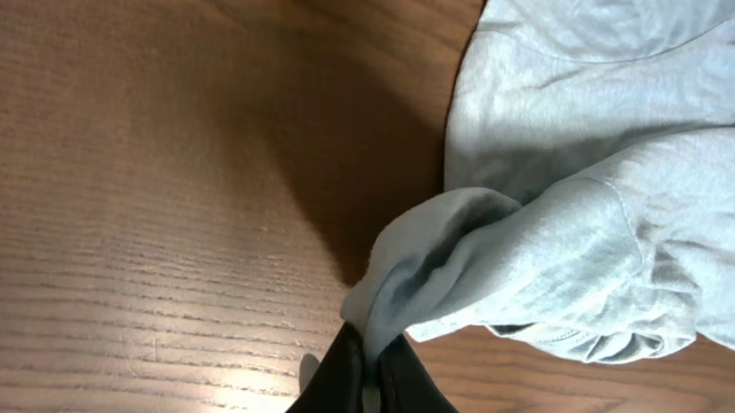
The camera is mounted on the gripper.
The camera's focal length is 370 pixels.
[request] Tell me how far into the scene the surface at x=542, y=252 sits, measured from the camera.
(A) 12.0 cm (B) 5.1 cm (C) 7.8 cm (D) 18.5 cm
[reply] D
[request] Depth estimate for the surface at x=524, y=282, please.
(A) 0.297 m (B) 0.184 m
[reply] B
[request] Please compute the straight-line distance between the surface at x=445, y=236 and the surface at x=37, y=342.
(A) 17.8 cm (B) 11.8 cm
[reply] A
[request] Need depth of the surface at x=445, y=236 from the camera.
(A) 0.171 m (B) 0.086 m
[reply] A
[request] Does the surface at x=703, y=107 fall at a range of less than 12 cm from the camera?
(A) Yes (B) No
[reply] B
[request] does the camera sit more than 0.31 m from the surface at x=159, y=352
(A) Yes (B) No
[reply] B
